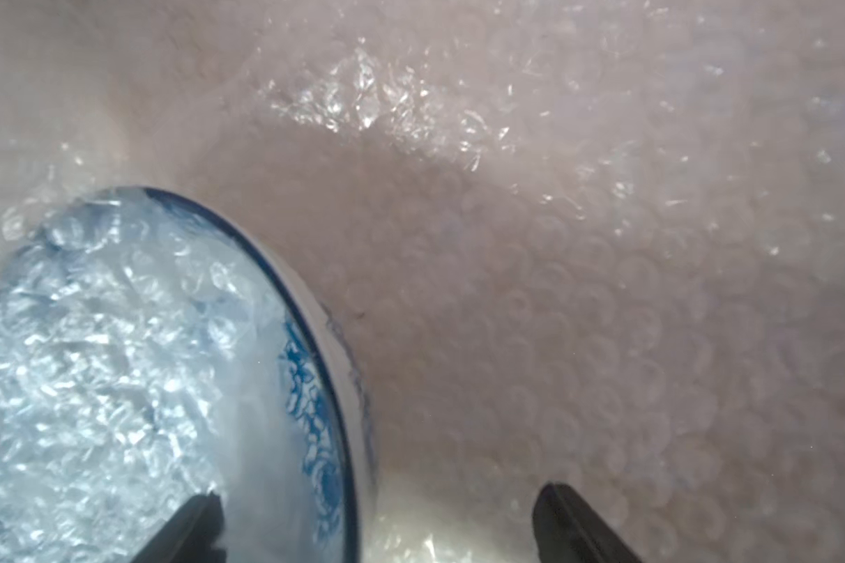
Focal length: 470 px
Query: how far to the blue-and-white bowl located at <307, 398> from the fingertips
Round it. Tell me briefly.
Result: Measured at the fingertips, my distance to the blue-and-white bowl located at <307, 398> is 3 cm.
